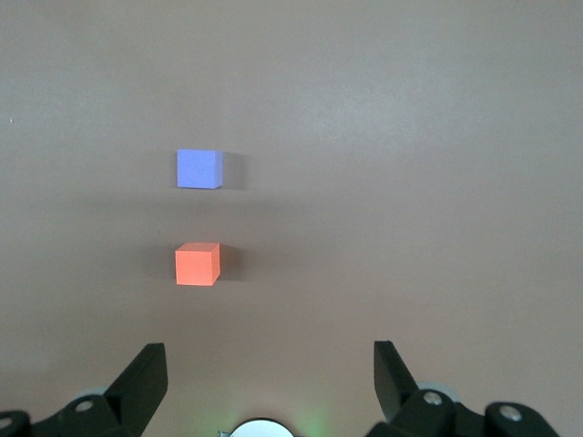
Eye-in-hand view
**In this picture, how far from the camera is the point at 379,264? Measure in cm.**
64.9

**If you measured straight from the point at 516,53 to the point at 379,264 with a ruler, what would you get? Measure in cm.**
41.7

**Looking at this photo, what's the depth of the point at 352,180? Measure in cm.**
61.9

